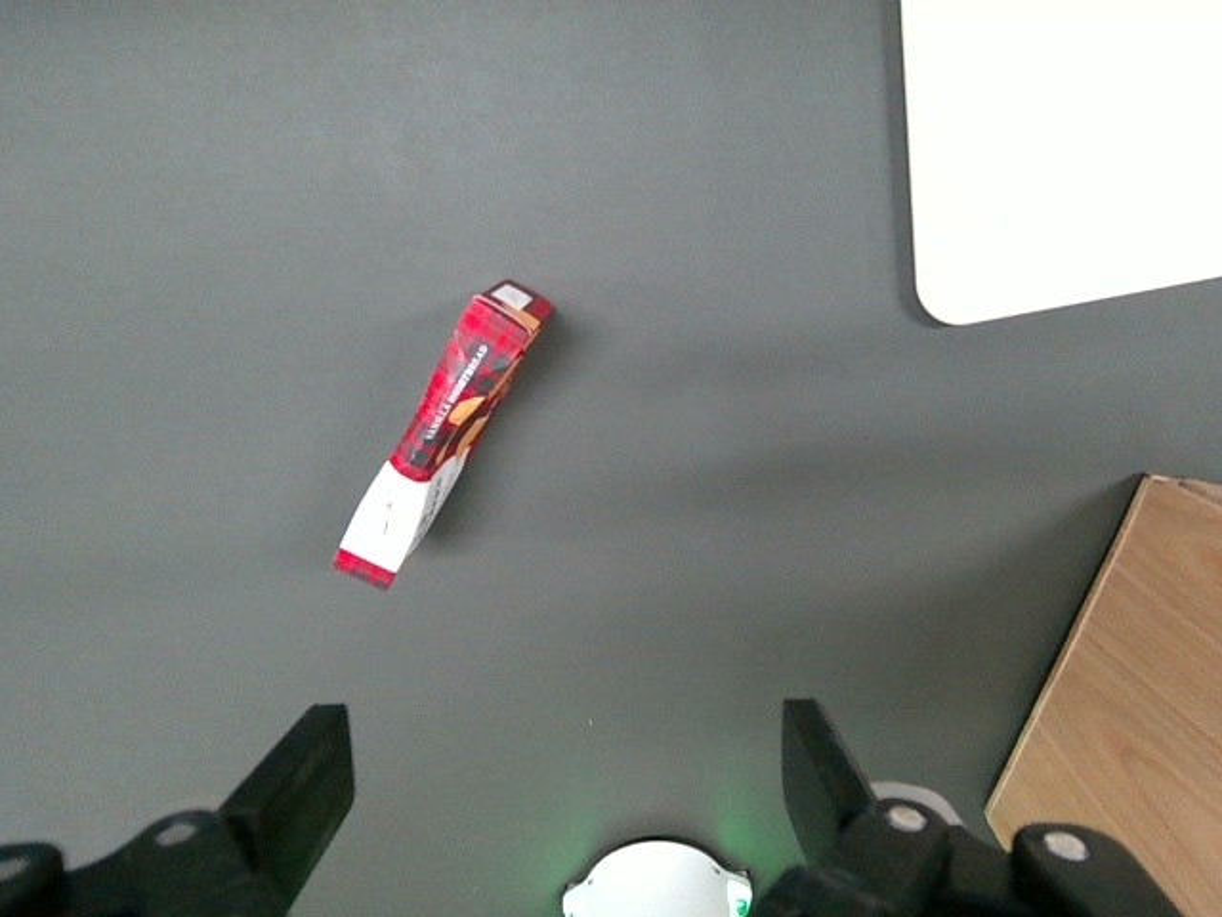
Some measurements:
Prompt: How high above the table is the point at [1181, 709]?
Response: around 13.4 cm

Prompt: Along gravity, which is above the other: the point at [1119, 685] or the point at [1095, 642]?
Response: the point at [1119, 685]

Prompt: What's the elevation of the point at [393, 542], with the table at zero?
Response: around 10.5 cm

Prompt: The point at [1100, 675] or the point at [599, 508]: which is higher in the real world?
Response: the point at [1100, 675]

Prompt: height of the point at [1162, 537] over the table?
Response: around 4.4 cm

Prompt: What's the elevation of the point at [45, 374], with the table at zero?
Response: around 0.0 cm

